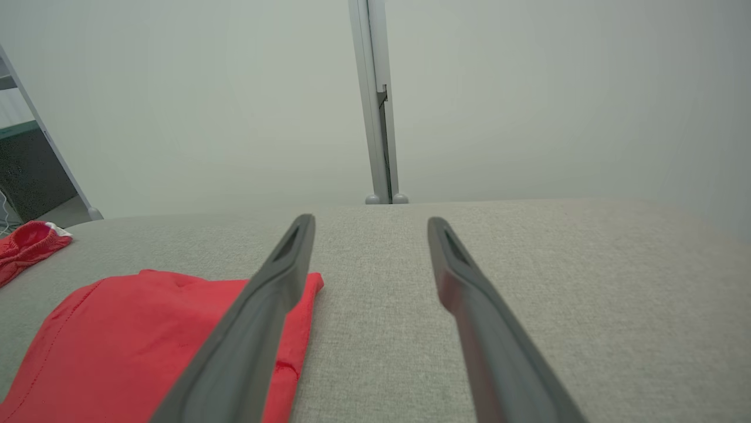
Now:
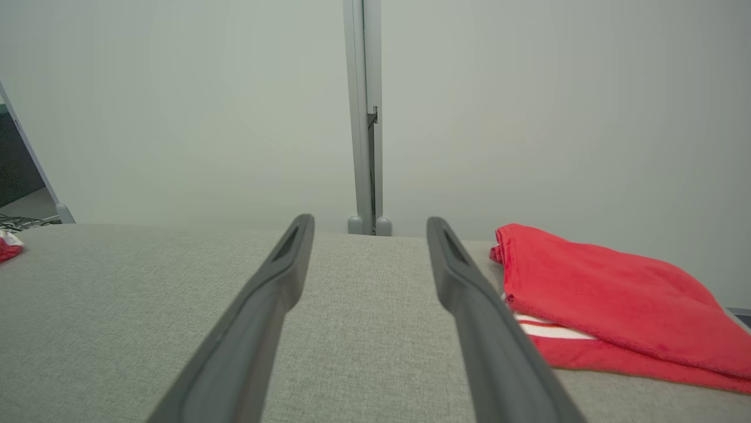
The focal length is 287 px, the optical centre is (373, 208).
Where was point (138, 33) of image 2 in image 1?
[154, 35]
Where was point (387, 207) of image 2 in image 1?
[402, 184]
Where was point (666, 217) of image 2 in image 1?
[680, 171]
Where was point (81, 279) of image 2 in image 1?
[132, 257]
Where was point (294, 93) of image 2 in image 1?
[305, 79]
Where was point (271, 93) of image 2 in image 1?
[284, 82]
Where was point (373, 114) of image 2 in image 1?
[383, 92]
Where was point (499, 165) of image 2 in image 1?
[509, 133]
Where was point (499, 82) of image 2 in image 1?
[503, 49]
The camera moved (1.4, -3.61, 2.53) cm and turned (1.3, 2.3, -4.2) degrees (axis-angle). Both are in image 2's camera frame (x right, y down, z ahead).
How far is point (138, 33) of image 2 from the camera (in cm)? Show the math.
In image 1: (154, 35)
Lens distortion: too large to triangulate
Depth: about 58.7 cm
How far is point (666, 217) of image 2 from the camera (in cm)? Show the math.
In image 1: (680, 171)
Lens distortion: too large to triangulate
Depth: about 57.4 cm
